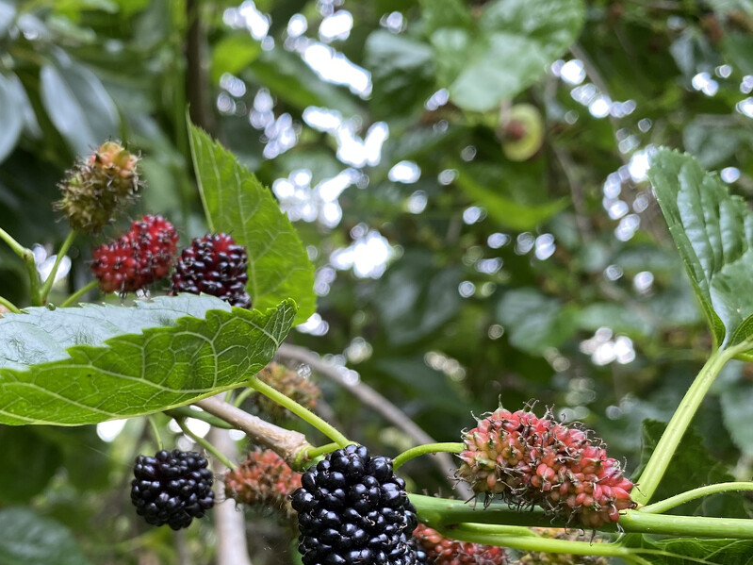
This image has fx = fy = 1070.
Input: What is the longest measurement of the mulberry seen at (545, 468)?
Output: around 25 millimeters
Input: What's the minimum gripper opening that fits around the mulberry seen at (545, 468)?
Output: Around 12 millimeters across.
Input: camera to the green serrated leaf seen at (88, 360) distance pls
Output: 141 millimeters.
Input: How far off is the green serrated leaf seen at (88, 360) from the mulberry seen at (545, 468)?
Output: My estimate is 65 millimeters.
